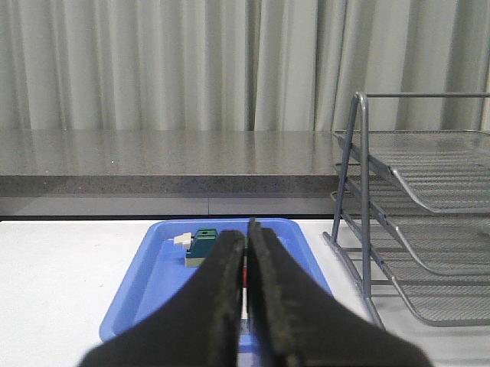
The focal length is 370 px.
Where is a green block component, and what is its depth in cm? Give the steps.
Location: (204, 237)
Opposite edges: (191, 265), (209, 228)
Span in the image = √((209 - 191)² + (265 - 228)²) = 41 px
Actual span ≈ 6.1 cm
Depth = focal length · actual span / span in the image = 370 · 6.1 / 41 = 55.0 cm
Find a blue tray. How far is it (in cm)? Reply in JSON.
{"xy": [157, 273], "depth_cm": 55.3}
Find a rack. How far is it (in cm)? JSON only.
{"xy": [432, 213], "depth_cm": 37.8}
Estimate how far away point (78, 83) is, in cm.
125.2
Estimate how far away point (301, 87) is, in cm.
123.7
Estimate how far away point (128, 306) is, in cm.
44.7
